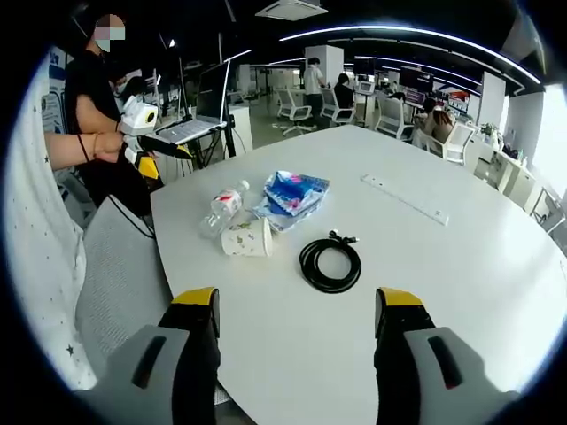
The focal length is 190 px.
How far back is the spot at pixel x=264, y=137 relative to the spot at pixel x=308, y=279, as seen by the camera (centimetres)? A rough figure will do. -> I'd say 291 centimeters.
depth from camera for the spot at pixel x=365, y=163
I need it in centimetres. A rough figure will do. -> It's 65 centimeters away.
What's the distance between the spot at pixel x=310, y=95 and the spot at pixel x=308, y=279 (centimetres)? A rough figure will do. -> About 360 centimeters apart.
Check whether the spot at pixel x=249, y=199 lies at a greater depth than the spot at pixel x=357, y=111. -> no
